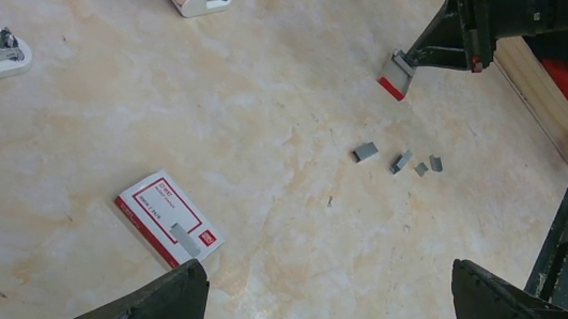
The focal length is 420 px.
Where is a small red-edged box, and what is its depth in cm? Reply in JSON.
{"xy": [164, 214], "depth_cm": 28.3}
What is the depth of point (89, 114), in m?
0.292
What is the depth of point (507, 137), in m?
0.638
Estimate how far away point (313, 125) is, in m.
0.413
